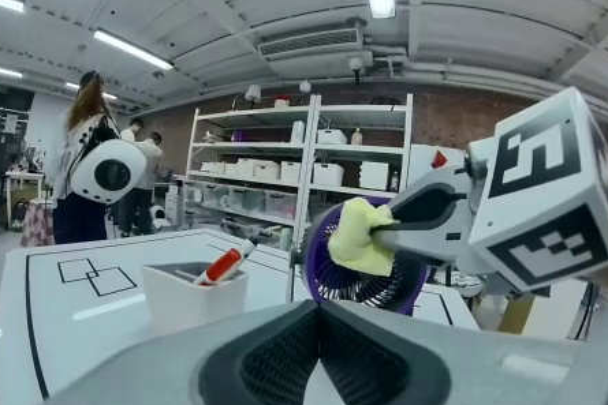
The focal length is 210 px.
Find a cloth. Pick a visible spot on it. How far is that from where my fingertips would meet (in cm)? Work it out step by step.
Where the fingertips would meet: pixel (332, 294), depth ~ 11.0 cm
Cloth: pixel (357, 233), depth ~ 20.8 cm
Ahead = object depth - fingertip depth = 20.8 - 11.0 = 9.8 cm
Right of the fingertips ~ 3.2 cm
Down from the fingertips ~ -1.8 cm
Straight-line distance = sqrt(ahead**2 + right**2 + down**2) = sqrt(9.8**2 + 3.2**2 + (-1.8)**2) = 10.5 cm
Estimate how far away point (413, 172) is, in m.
1.871
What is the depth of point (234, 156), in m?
3.286
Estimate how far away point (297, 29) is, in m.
2.155
